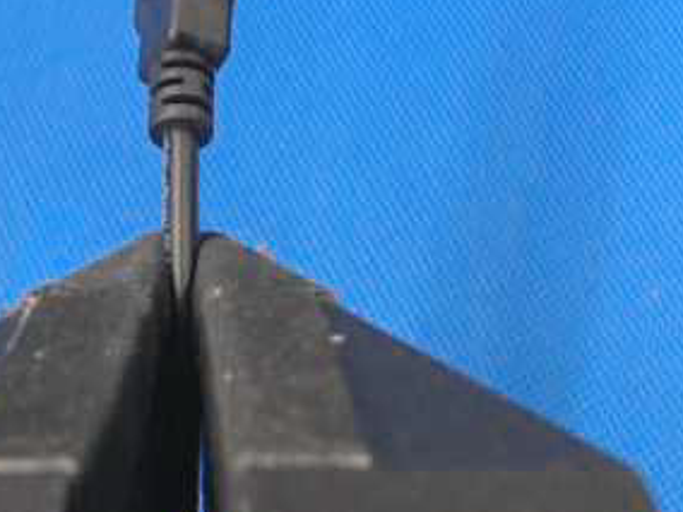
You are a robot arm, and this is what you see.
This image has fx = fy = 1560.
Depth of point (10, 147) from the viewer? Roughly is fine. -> 24 cm
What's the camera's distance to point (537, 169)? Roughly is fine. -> 25 cm
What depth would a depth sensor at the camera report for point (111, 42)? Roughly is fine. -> 25 cm
